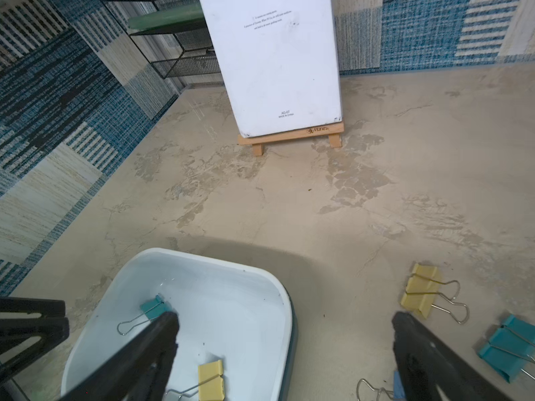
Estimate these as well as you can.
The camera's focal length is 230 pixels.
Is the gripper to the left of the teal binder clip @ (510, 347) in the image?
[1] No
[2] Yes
2
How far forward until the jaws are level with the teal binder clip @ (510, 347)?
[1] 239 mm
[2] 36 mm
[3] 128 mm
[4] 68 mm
4
